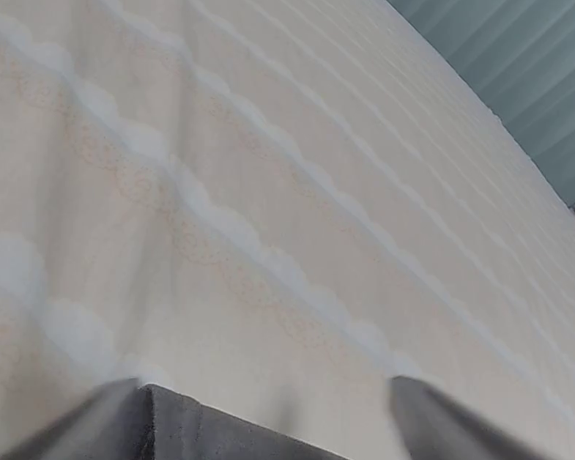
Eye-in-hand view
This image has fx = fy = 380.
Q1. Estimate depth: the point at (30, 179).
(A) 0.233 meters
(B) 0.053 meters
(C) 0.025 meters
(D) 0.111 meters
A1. D

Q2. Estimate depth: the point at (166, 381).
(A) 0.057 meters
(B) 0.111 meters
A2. B

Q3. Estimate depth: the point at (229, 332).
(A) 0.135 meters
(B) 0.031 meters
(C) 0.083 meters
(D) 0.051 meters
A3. A

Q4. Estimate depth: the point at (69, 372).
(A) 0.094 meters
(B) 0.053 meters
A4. A

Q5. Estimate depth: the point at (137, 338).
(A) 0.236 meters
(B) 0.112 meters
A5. B

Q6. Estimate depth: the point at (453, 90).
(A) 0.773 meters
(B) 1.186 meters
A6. A

